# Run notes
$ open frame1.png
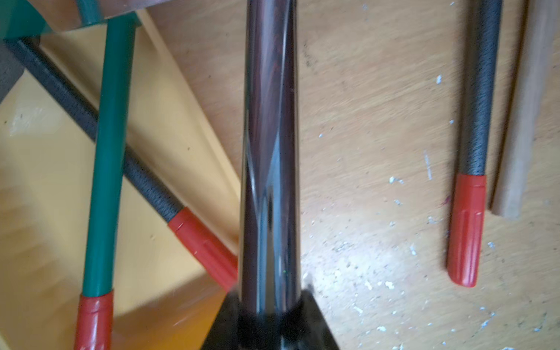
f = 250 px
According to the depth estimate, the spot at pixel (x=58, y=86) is 208 mm from the camera.
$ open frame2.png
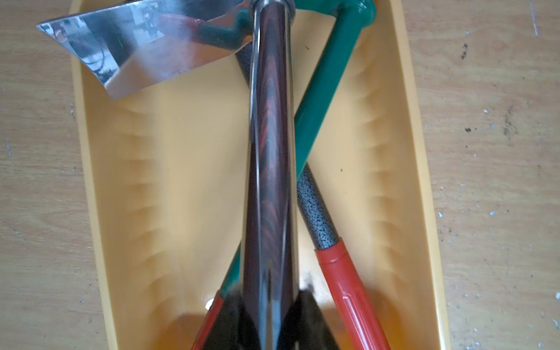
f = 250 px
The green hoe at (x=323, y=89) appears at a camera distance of 182 mm.
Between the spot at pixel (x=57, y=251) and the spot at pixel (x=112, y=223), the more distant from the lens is the spot at pixel (x=57, y=251).
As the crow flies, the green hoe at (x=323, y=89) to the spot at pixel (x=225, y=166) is 118 mm.
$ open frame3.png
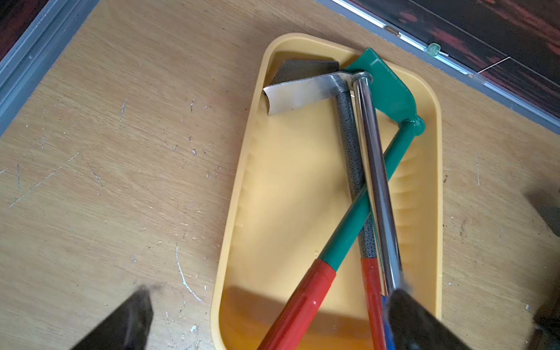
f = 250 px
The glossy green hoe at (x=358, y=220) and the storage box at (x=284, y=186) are 102 mm apart.
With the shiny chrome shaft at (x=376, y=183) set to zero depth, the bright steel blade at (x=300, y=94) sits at 43 mm.
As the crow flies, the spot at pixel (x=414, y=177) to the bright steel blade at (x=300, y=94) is 186 mm.
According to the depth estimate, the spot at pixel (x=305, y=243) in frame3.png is 335 mm from the camera.
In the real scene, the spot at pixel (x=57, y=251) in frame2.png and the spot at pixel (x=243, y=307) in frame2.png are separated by 292 mm, point to point.
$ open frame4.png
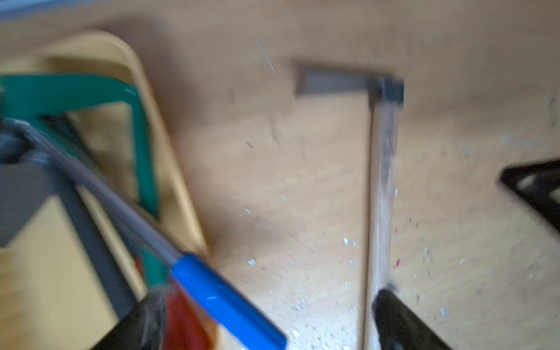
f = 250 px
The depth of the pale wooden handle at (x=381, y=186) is 322 mm.
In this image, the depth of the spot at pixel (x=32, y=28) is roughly 312 mm.
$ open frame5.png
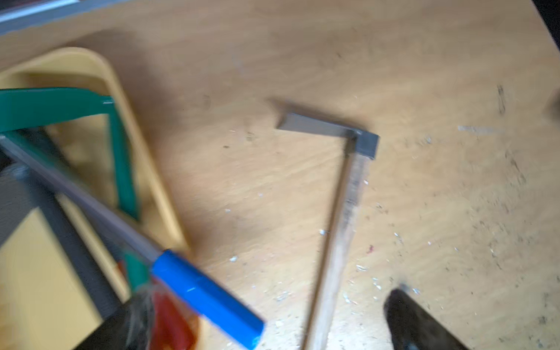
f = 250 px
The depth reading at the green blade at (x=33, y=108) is 253 mm.
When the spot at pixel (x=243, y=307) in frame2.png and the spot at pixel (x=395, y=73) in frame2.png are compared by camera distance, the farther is the spot at pixel (x=395, y=73) in frame2.png.
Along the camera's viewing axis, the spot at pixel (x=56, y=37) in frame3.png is 309 mm out.
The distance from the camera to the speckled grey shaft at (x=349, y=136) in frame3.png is 327 mm.
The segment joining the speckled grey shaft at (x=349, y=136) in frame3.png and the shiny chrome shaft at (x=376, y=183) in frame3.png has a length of 74 mm.
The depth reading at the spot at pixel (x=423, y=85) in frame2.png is 244 mm.
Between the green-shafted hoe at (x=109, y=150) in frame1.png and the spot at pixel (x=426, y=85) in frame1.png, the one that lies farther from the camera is the spot at pixel (x=426, y=85) in frame1.png.
